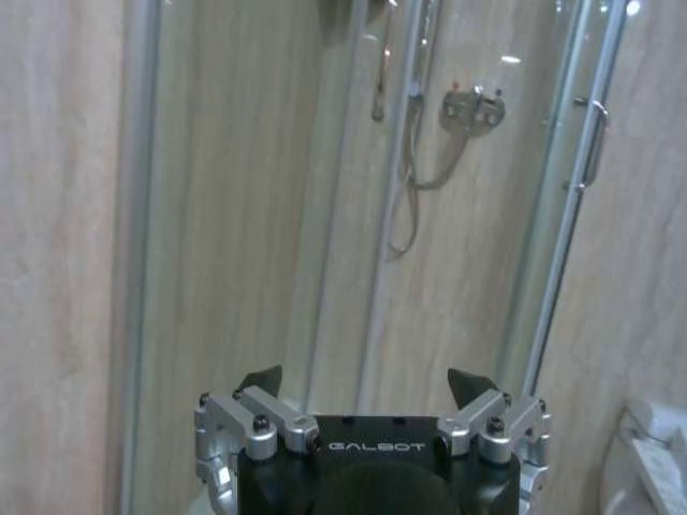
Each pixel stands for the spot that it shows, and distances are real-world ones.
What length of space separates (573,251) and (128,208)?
129.9 cm

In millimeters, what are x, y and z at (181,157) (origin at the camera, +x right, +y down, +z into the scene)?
(-351, -158, 730)

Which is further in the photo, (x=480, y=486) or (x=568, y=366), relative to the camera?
(x=568, y=366)

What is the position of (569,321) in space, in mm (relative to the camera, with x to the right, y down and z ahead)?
(782, 170, 1239)

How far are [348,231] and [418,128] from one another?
1.299 feet

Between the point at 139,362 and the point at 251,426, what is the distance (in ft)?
2.287

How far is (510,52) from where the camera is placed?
120.8 cm

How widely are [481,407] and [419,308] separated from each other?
1236 millimetres

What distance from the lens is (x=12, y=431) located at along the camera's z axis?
54.2cm

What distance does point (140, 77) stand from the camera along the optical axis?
0.641 metres

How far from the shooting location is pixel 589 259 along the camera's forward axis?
1.207 meters

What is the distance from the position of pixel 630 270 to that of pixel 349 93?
1094 millimetres

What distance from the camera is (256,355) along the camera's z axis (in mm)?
1238

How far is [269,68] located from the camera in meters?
0.993

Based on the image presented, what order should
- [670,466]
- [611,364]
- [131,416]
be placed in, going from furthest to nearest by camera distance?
[611,364]
[670,466]
[131,416]

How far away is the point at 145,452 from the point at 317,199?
35.02 inches

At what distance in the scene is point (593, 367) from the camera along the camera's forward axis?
4.041ft

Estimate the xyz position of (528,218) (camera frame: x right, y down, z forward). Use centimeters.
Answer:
(63.6, -10.5, 124.0)

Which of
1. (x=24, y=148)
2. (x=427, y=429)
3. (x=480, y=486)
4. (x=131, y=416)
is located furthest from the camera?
(x=131, y=416)

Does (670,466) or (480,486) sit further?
(670,466)

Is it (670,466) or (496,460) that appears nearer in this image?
(496,460)

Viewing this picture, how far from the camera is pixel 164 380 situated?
2.568 feet

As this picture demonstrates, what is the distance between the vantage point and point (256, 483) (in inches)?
4.93
